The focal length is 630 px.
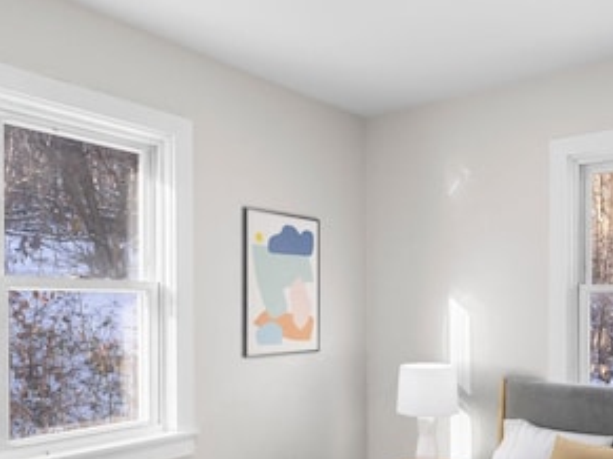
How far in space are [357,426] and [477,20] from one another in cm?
255

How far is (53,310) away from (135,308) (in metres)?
0.38

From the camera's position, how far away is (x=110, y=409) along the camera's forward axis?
3020mm

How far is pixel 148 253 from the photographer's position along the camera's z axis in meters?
3.22

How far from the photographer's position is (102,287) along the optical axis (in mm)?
3013

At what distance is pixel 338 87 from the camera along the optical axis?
3794 millimetres

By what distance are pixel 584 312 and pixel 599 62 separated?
1.31 m

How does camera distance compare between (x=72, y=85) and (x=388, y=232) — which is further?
(x=388, y=232)

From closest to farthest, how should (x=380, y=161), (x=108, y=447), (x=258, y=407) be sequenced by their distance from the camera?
(x=108, y=447)
(x=258, y=407)
(x=380, y=161)

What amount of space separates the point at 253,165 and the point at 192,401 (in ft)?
4.26

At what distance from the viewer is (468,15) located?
2831 mm

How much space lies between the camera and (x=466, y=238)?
366 cm

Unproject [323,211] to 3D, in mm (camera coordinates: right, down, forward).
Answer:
(124, -97, 3969)

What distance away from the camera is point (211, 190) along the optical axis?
3.40 m

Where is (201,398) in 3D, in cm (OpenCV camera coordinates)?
(-51, 86, 324)

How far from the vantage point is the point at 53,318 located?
287cm

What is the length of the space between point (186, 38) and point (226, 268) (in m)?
1.11

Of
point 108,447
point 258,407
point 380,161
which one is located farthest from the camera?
point 380,161

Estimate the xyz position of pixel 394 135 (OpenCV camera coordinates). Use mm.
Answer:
(589, -591, 4142)

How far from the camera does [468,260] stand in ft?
11.9

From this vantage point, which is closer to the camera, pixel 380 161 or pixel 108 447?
pixel 108 447

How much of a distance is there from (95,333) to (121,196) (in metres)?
0.64

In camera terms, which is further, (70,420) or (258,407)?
(258,407)
